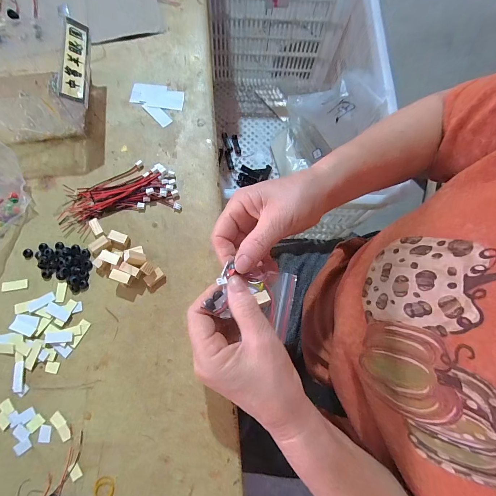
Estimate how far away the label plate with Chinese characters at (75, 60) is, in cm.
31.8
